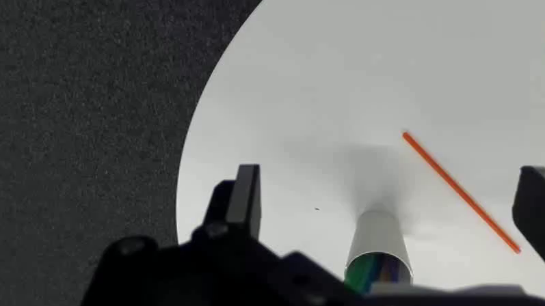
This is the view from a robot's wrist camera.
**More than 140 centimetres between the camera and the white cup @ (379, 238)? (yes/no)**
No

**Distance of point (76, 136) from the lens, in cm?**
It's roughly 168.8 centimetres from the lens.

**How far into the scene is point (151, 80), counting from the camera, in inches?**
About 59.8 inches.

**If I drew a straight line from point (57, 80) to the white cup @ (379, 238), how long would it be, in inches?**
~53.2 inches

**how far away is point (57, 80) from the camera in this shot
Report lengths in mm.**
Roughly 1590 millimetres from the viewpoint.

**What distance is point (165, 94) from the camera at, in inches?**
Approximately 60.5 inches.

